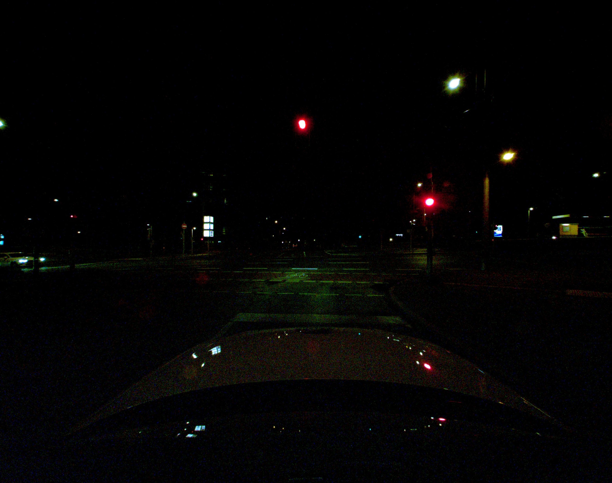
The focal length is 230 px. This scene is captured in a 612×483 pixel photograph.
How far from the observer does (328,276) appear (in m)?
10.4

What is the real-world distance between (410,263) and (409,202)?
122ft

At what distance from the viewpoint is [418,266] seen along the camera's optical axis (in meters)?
14.4

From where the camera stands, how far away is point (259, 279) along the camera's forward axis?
31.4 ft

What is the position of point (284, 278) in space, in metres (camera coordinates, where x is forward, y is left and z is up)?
(9.79, 1.11, -1.62)

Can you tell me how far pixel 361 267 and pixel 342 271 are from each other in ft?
6.74

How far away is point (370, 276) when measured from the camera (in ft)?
33.9

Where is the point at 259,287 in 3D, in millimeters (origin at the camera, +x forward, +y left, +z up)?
(7801, 1739, -1602)

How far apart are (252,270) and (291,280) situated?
4.11 meters

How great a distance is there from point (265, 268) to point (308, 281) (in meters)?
5.07

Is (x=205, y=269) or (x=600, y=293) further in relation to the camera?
(x=205, y=269)

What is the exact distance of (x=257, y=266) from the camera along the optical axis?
47.9 ft

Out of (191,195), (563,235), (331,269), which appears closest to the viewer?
(331,269)

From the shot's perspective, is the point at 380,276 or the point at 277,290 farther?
the point at 380,276

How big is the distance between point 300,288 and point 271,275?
322 cm

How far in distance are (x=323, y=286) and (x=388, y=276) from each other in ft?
13.1

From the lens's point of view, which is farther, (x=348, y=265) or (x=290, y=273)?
(x=348, y=265)

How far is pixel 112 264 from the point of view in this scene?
71.9 feet

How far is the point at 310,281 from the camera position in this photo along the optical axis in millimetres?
9128

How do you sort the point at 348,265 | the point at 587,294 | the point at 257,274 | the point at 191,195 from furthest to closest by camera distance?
1. the point at 191,195
2. the point at 348,265
3. the point at 257,274
4. the point at 587,294

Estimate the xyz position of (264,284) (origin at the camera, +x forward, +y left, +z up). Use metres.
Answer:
(8.42, 1.69, -1.61)

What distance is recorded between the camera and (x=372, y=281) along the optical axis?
919 centimetres

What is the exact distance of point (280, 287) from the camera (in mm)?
7990
